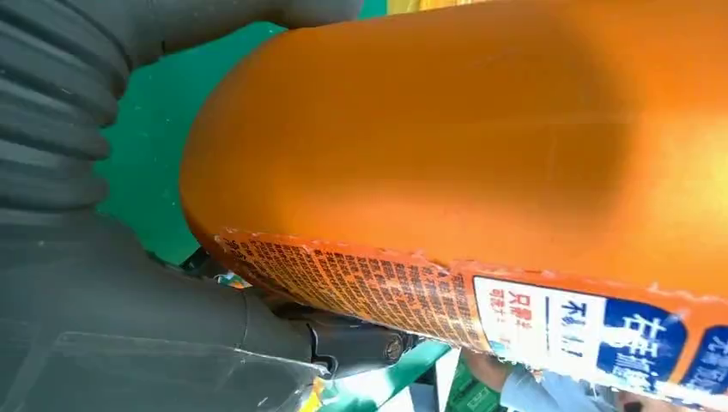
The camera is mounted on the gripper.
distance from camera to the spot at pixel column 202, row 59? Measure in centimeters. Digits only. 22.0
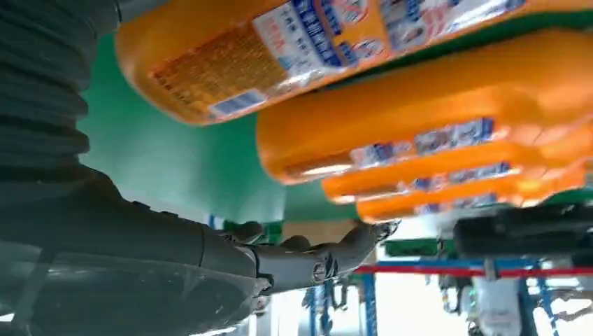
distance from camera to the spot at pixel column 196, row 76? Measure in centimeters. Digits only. 14.6
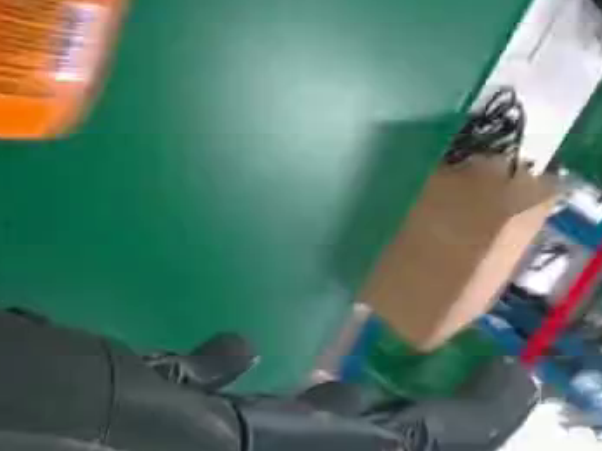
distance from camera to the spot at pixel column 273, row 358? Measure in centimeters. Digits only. 82.5
